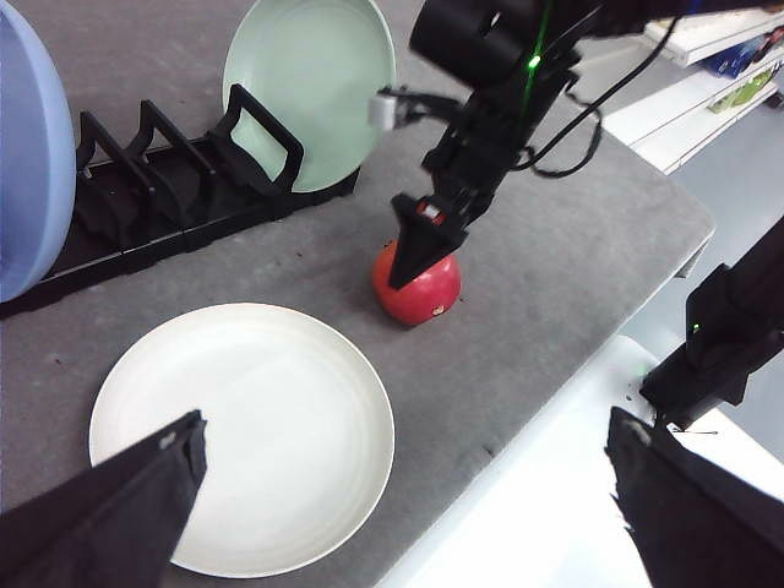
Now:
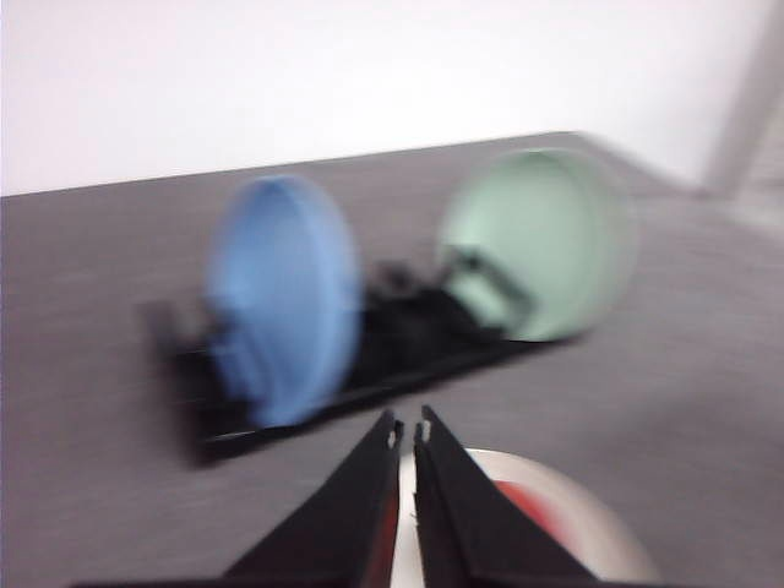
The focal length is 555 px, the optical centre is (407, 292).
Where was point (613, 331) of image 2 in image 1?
[389, 181]
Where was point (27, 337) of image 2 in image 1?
out of view
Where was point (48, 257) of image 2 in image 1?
out of view
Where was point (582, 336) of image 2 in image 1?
[360, 187]
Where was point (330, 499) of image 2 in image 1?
on the gripper
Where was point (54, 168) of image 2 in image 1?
out of view
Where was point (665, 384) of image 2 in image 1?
hidden
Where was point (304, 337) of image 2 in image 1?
[28, 196]
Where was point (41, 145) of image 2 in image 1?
out of view
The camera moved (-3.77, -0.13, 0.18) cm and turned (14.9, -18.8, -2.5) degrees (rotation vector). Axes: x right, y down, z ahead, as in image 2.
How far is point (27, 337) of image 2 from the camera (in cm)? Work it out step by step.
In image 1: out of view, so can't triangulate
Estimated depth: about 51.6 cm
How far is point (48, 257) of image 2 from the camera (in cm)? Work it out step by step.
In image 1: out of view, so can't triangulate
Estimated depth: about 60.9 cm
